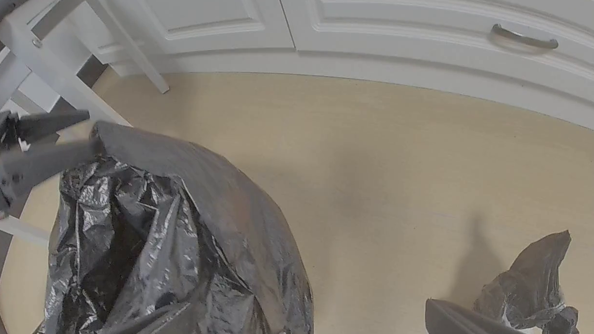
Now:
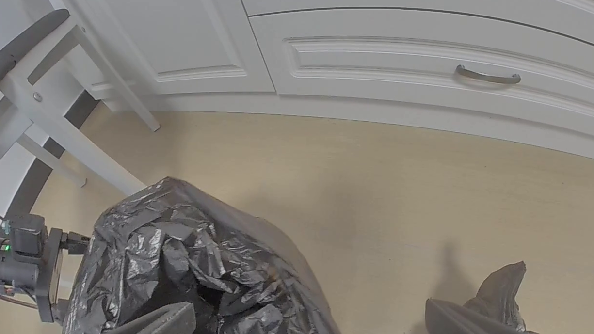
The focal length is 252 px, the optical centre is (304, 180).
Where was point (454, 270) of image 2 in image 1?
[482, 243]
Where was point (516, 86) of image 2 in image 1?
[552, 52]
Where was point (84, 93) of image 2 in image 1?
[91, 58]
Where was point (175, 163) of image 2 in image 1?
[184, 125]
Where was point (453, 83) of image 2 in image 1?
[487, 43]
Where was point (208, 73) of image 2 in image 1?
[222, 28]
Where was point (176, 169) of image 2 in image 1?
[185, 131]
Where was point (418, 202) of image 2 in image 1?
[445, 169]
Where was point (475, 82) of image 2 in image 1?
[511, 44]
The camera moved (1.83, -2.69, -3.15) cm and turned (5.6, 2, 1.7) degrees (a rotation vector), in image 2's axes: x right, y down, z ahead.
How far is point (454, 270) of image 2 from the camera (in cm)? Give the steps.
Same point in image 1: (482, 243)
Lens distortion: too large to triangulate
Depth ≈ 35.8 cm
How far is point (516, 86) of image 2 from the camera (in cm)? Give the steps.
Same point in image 1: (552, 52)
Lens distortion: too large to triangulate
Depth ≈ 32.9 cm
